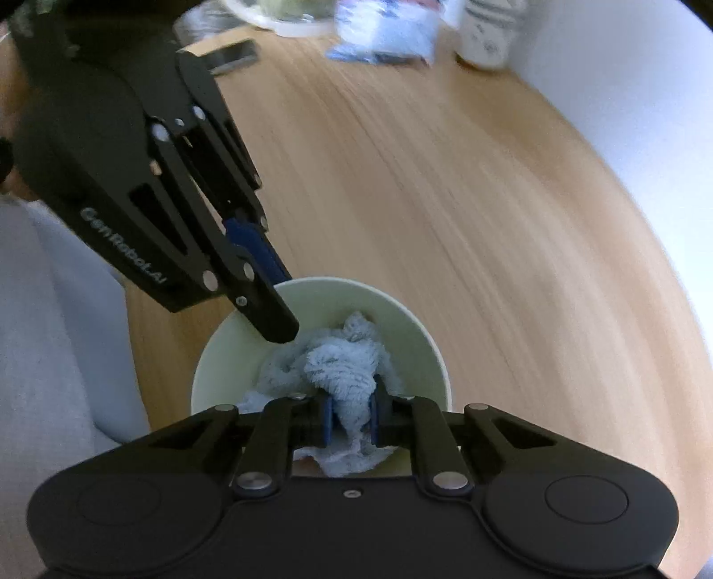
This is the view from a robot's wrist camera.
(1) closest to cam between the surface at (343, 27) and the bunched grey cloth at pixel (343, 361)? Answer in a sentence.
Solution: Checking the surface at (343, 27) against the bunched grey cloth at pixel (343, 361), the one with less depth is the bunched grey cloth at pixel (343, 361).
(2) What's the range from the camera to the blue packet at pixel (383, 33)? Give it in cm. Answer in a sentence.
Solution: The estimated depth of the blue packet at pixel (383, 33) from the camera is 28.2 centimetres.
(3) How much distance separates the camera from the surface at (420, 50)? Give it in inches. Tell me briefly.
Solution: The surface at (420, 50) is at a depth of 11.6 inches.
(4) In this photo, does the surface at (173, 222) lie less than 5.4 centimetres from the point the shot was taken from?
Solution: no
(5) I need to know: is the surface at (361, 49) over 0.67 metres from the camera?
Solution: no
